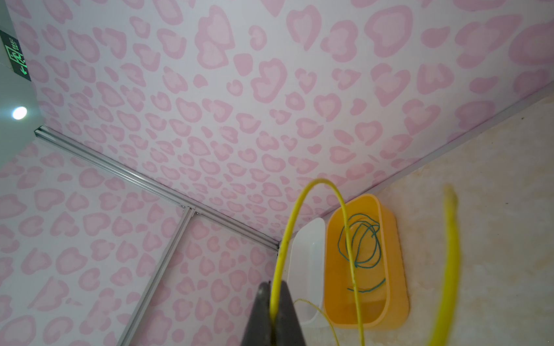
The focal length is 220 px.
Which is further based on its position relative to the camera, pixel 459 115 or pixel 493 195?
pixel 459 115

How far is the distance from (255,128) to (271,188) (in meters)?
0.223

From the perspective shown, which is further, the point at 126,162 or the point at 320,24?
the point at 126,162

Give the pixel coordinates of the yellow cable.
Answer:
(280, 260)

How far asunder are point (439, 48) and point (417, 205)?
10.59 inches

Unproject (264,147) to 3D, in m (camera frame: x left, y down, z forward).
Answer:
(0.034, -0.067, 0.602)

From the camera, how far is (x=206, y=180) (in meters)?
0.773

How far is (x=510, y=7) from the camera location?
312mm

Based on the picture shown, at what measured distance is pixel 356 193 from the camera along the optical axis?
65.2cm

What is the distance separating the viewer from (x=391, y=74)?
15.96 inches

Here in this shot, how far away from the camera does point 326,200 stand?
0.704 m

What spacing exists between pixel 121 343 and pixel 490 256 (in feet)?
2.755

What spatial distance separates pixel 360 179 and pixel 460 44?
1.094 feet

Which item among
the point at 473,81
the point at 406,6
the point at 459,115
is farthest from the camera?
the point at 459,115

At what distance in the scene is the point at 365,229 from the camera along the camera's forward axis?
537mm

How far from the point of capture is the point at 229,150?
0.643m

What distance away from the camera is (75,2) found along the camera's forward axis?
1.433 feet

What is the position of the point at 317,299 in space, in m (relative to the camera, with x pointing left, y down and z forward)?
(-0.105, 0.313, 0.587)
